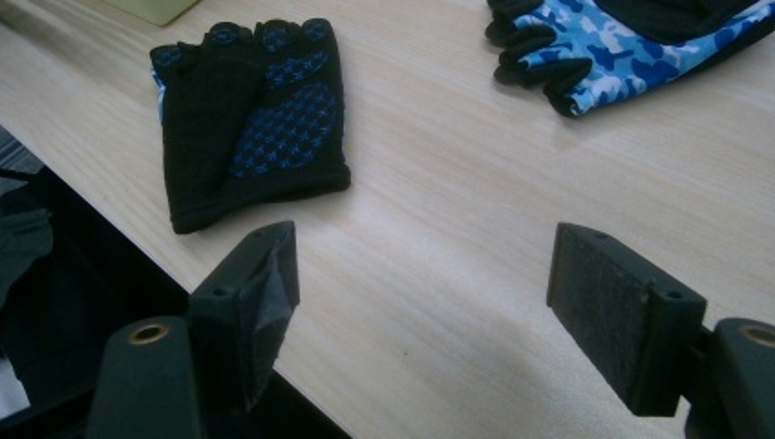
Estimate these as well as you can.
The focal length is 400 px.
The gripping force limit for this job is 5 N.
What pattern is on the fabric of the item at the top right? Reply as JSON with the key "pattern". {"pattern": "camouflage"}
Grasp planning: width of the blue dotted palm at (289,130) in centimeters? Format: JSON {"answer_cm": 4.6}
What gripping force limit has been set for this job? The gripping force limit is 5 N.
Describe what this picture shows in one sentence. Two fingerless gloves in black and blue lie on a light wood-grain table, with a gripper's dark jaws open in the foreground.
